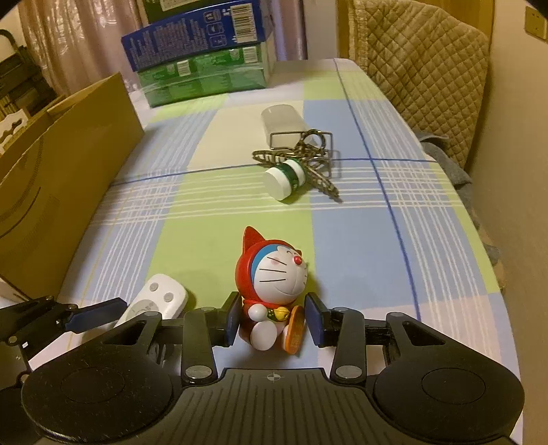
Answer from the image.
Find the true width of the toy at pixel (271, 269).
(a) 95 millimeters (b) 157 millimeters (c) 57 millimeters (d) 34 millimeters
d
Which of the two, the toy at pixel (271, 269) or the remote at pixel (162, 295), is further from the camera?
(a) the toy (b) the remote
b
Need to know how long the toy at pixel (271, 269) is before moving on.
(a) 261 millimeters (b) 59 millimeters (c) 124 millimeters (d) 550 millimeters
b
